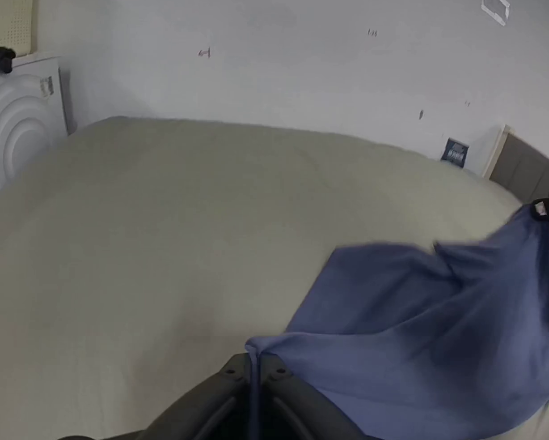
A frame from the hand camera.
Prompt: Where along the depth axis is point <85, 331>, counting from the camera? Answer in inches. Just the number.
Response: 8.0

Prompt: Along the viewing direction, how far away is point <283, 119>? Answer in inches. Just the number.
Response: 40.4

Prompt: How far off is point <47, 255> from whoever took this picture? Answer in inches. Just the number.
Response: 10.5

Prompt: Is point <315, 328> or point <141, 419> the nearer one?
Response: point <141, 419>

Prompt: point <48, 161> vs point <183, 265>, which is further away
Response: point <48, 161>

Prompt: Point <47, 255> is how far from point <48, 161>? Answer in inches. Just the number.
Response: 17.2

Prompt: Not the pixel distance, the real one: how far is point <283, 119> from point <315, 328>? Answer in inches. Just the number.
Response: 37.0

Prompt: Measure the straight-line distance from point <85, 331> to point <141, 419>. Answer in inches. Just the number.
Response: 4.6

